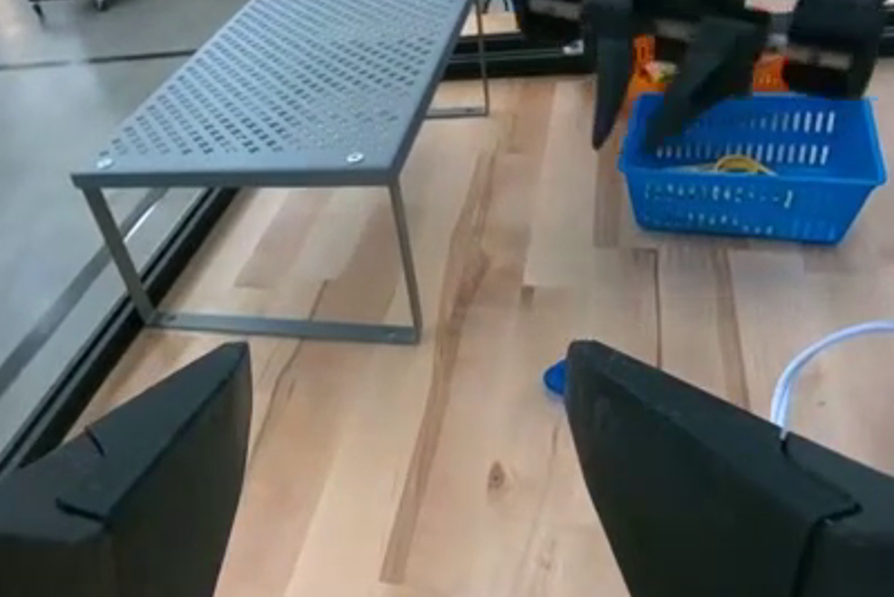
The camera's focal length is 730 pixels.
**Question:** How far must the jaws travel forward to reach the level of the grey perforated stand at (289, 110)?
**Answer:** 14.9 inches

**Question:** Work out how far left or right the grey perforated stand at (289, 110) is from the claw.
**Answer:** left: 2.0 inches

